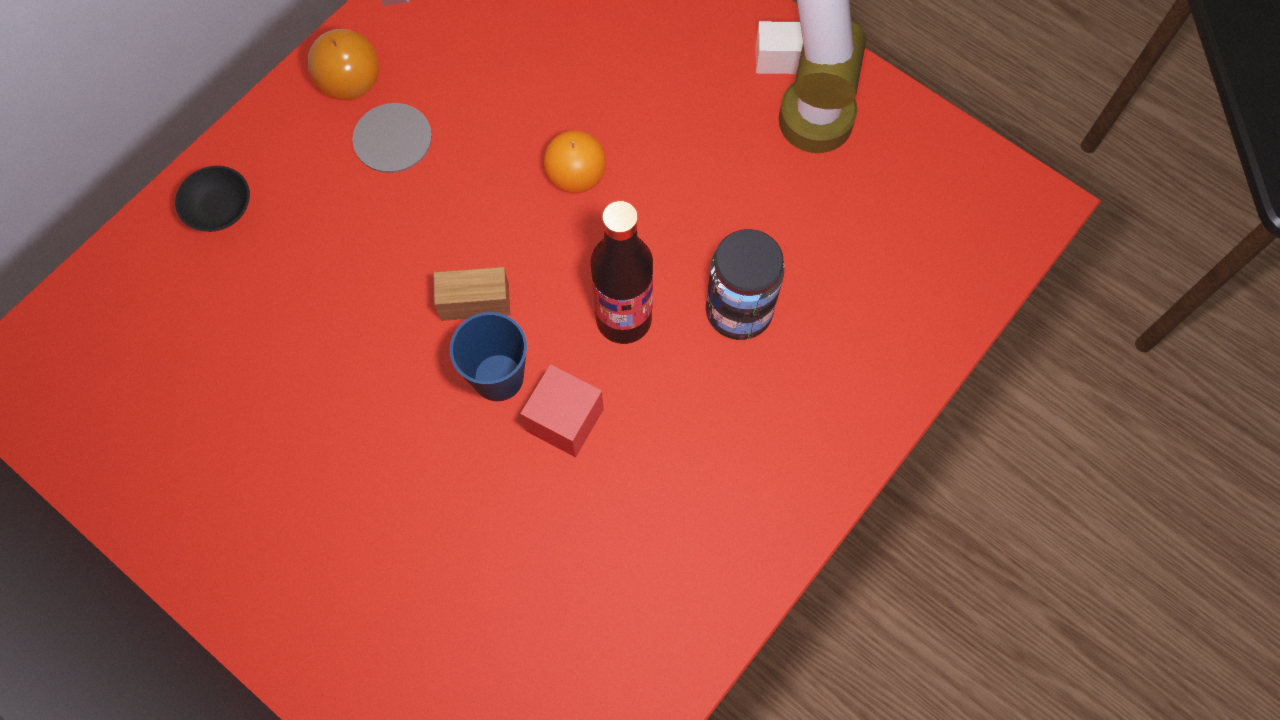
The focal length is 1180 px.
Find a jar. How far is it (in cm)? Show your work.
Pixel: (744, 284)
Edges: (709, 279), (779, 289)
Span in the image = √((779 - 709)² + (289 - 279)²) = 71 px
Physical span ≈ 6.8 cm
Depth = focal length × physical span / span in the image = 1180 × 6.8 / 71 = 113.0 cm
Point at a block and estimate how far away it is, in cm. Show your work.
Pixel: (471, 293)
Edges: (434, 296), (508, 291)
Span in the image = √((508 - 434)² + (296 - 291)²) = 74 px
Physical span ≈ 7.6 cm
Depth = focal length × physical span / span in the image = 1180 × 7.6 / 74 = 121.2 cm
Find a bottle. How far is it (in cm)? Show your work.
Pixel: (622, 277)
Edges: (591, 272), (652, 272)
Span in the image = 652 - 591 = 61 px
Physical span ≈ 5.8 cm
Depth = focal length × physical span / span in the image = 1180 × 5.8 / 61 = 112.2 cm
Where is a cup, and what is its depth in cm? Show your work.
Pixel: (490, 354)
Edges: (463, 323), (522, 382)
Span in the image = √((522 - 463)² + (382 - 323)²) = 83 px
Physical span ≈ 8.4 cm
Depth = focal length × physical span / span in the image = 1180 × 8.4 / 83 = 119.4 cm
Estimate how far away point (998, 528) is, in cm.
184.4
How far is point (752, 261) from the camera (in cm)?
113.4
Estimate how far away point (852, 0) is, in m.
2.197
